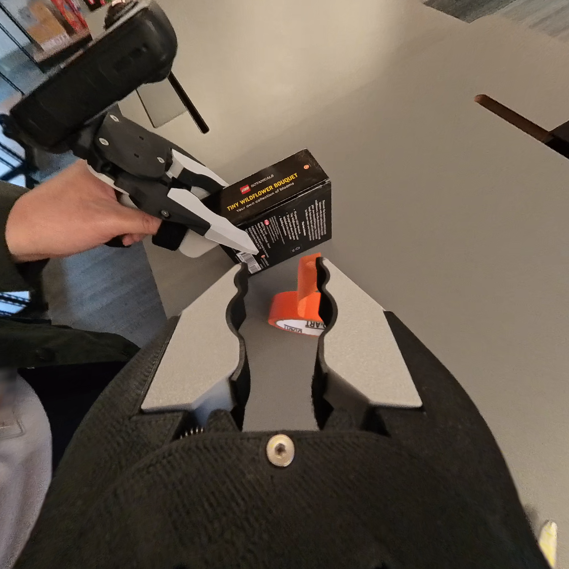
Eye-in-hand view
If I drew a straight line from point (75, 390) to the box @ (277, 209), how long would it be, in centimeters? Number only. 29.5
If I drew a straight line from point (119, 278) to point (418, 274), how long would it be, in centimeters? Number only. 154.9
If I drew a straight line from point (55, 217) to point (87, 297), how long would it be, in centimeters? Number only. 152.6
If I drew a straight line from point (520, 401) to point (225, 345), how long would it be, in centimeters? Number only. 31.3
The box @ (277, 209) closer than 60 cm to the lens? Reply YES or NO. YES
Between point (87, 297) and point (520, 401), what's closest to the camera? point (520, 401)
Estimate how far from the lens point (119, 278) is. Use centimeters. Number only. 137.2
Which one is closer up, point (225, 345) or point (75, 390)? point (225, 345)
